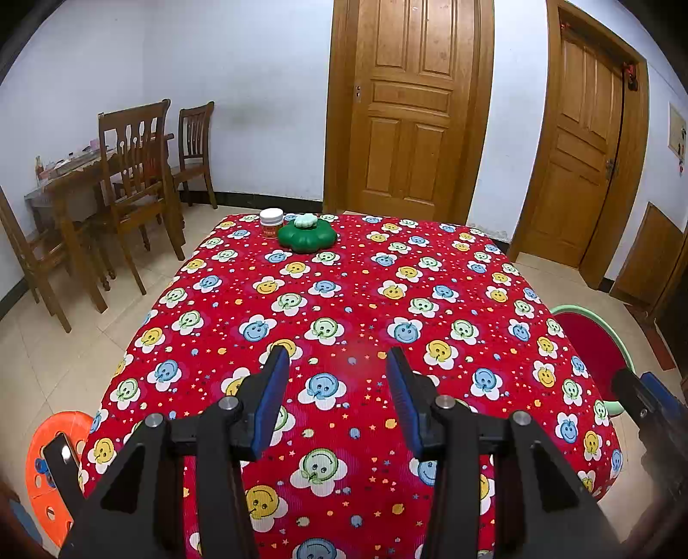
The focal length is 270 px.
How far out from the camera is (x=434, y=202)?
68.15 inches

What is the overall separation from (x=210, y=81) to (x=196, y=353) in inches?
85.34

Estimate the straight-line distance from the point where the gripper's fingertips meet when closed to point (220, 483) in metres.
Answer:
0.09

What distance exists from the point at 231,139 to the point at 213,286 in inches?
73.18

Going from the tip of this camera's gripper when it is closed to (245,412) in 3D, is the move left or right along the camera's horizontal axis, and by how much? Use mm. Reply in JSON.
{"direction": "left", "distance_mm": 30}

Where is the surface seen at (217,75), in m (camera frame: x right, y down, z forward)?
(-0.921, -1.565, 1.361)

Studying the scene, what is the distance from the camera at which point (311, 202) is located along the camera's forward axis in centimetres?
182.2

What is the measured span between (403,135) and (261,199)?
1.15 m

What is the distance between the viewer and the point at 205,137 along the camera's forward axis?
1628mm

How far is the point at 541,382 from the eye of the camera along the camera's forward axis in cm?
21.3

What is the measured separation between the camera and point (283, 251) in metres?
0.41

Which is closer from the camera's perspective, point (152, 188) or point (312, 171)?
point (152, 188)

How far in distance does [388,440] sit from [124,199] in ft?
4.41

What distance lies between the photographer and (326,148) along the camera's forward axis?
1554mm

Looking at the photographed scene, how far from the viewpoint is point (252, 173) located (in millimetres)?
1807

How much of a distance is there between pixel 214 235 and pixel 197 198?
2.02m

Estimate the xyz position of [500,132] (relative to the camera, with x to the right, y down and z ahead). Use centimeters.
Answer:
(92.9, -88.6, 114.4)

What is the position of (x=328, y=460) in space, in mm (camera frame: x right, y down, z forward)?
(-9, 131, 165)

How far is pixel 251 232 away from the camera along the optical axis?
454 millimetres

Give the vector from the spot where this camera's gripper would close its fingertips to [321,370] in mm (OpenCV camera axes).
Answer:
(-17, 44, 103)

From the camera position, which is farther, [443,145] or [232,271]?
[443,145]

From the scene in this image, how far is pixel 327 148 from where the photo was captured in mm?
1547

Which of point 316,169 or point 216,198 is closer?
point 316,169

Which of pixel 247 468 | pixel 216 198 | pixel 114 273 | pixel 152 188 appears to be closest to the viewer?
pixel 247 468

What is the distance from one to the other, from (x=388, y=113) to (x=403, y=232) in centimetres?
146.4

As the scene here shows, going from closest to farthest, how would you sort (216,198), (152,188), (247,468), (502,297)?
(247,468) → (502,297) → (152,188) → (216,198)

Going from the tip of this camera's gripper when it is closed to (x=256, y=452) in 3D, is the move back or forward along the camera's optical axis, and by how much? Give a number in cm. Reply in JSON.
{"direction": "back", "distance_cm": 6.8}
